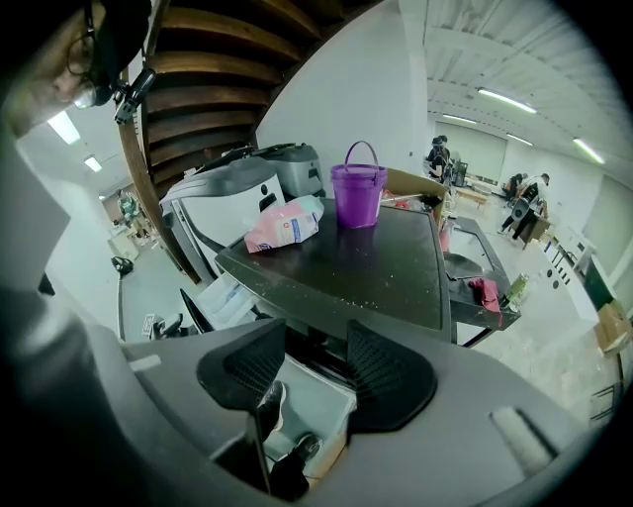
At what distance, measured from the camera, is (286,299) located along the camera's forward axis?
27.4cm

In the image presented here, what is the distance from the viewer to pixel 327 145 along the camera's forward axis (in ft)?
4.238

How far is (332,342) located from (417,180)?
1033mm

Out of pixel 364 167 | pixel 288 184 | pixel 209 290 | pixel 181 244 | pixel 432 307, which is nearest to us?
pixel 432 307

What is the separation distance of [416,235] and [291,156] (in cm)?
103.4

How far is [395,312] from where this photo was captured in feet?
0.748

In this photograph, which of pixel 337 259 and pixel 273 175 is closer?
pixel 337 259

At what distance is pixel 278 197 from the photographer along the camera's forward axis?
2.736 feet

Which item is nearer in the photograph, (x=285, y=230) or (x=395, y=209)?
(x=285, y=230)

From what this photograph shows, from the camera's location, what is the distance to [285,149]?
1.053 metres

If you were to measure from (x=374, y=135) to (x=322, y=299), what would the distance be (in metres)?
1.430

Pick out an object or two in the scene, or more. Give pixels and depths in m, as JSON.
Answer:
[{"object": "pink bag", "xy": [283, 223], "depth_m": 0.366}, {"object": "purple bucket", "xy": [358, 193], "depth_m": 0.381}]

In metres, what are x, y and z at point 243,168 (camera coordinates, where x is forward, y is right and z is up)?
(0.579, -0.323, 0.352)

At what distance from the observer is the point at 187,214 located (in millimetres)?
561

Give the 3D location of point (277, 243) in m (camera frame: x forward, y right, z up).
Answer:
(0.384, -0.103, 0.013)

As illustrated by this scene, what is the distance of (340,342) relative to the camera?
0.727 ft

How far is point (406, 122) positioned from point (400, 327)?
57.87 inches

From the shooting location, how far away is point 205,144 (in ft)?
3.704
